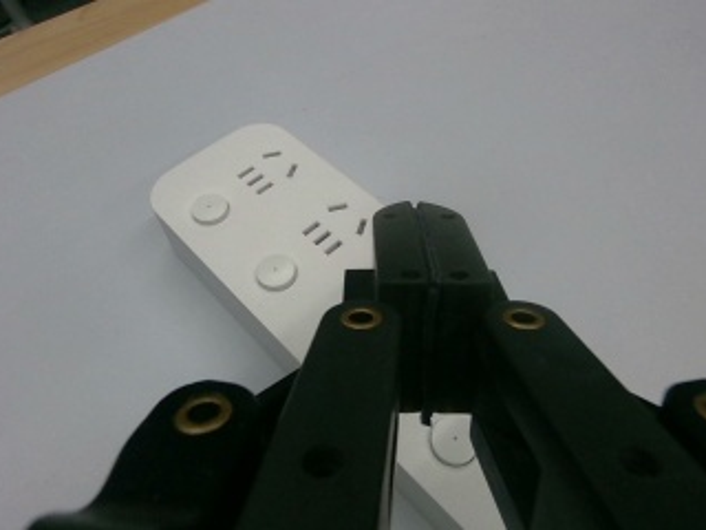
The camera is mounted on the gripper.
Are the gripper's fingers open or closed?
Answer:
closed together
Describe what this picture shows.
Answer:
A black robot gripper is held over a white power strip with round buttons, which lies on a pale grey surface.
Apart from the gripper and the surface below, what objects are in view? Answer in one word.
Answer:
socket
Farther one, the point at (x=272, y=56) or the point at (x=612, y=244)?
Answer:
The point at (x=272, y=56).
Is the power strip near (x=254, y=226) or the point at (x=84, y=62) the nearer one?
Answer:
The power strip near (x=254, y=226).
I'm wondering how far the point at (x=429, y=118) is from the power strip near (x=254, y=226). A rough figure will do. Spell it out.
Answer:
Thirteen centimetres.
